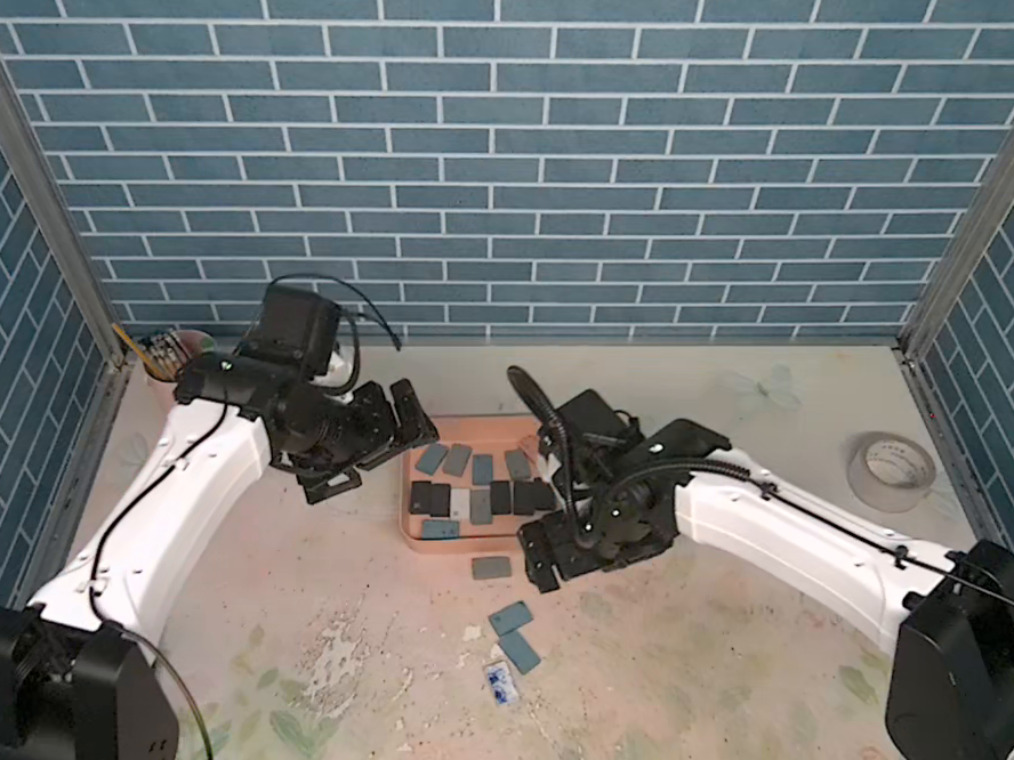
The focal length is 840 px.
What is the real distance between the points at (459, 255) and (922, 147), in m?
0.596
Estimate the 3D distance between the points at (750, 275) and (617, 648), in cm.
56.8
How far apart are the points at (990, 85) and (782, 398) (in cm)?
44.8
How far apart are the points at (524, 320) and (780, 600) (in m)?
0.528
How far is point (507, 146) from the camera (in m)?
1.025
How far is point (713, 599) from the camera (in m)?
0.977
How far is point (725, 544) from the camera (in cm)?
60.3
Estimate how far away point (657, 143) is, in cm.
102.5
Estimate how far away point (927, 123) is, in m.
1.014
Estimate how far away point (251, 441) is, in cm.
56.8
